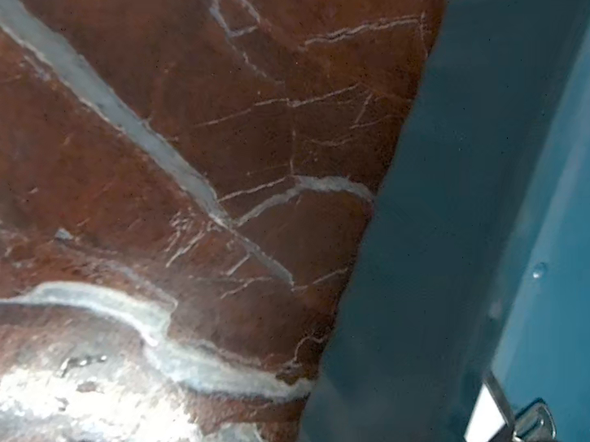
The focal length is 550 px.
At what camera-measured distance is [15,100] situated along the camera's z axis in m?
0.115

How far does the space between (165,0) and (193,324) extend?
0.244 feet

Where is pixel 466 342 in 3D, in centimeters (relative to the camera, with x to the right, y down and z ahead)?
(2.8, 1.8, 9.1)

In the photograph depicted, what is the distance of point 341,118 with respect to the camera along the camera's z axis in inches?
5.62

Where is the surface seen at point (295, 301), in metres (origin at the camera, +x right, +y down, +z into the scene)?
(0.000, 0.020, 0.152)

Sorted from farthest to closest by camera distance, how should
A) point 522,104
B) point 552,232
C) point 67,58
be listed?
point 552,232
point 67,58
point 522,104

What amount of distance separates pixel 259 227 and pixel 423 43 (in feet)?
0.213

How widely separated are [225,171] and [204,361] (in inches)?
1.85

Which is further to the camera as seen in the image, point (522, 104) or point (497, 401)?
point (497, 401)

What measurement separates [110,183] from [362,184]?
6.5 centimetres

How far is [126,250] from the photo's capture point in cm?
13.2

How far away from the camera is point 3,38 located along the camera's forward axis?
11.1cm

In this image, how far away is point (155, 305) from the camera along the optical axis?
138 millimetres

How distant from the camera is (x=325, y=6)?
0.437 feet

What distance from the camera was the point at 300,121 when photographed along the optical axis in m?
0.139

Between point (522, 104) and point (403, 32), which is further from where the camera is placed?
point (403, 32)

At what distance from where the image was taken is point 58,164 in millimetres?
121

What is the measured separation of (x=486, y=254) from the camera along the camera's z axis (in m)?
0.092

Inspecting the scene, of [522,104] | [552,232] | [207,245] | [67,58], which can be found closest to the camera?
[522,104]

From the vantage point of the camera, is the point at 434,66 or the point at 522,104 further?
the point at 434,66

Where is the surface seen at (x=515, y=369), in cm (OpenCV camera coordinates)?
(7.4, 4.5, 18.6)

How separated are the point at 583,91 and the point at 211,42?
0.080 metres
